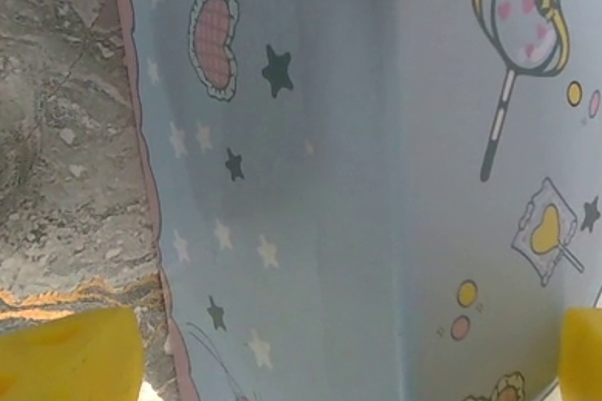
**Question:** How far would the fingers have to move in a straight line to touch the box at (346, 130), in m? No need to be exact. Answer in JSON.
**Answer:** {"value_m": 0.04}

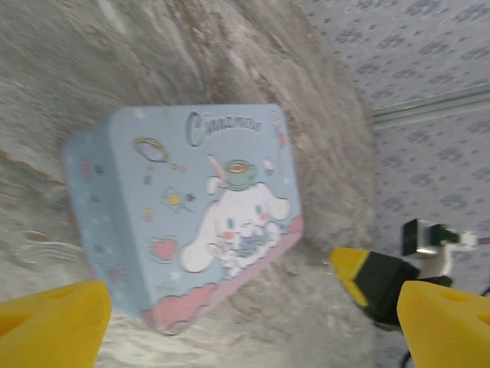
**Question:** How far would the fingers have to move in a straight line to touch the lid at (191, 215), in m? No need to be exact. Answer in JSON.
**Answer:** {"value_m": 0.10}

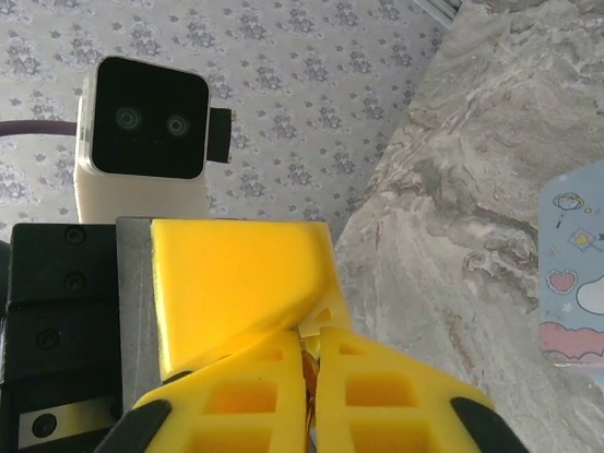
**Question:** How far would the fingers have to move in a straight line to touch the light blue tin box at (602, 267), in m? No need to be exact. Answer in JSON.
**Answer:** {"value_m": 0.22}

